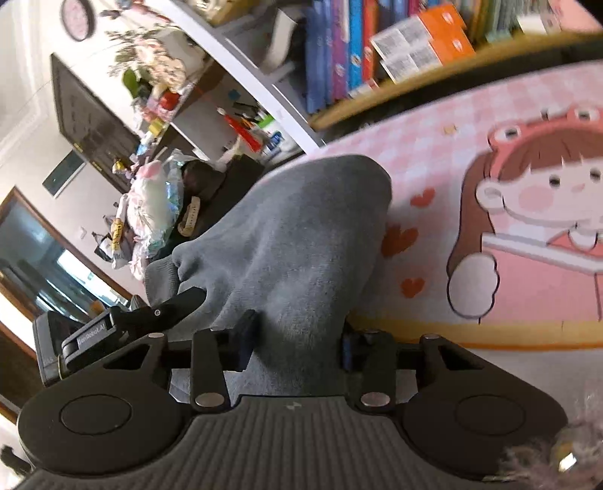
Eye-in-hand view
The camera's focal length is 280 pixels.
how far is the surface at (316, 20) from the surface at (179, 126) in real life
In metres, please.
around 0.562 m
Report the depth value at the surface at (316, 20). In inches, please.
around 14.7 in
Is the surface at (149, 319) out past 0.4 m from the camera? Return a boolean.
false
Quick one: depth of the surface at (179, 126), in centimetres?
around 77.4 cm
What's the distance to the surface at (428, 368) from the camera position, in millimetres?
around 67 mm
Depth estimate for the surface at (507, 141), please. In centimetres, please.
around 18.3 cm
